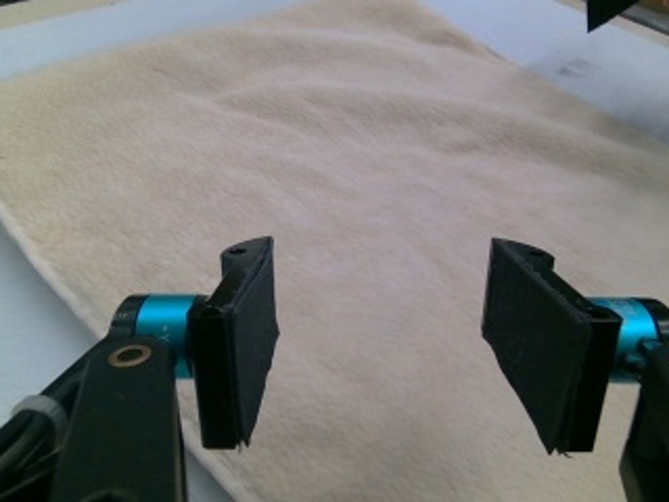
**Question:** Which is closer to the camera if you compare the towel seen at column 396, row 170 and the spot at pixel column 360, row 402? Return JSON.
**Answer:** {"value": "spot at pixel column 360, row 402"}

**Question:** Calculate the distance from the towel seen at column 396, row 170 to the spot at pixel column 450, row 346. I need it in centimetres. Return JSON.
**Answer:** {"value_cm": 11.1}

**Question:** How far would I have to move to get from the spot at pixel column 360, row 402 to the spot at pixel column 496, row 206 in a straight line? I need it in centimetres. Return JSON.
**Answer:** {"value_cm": 14.2}

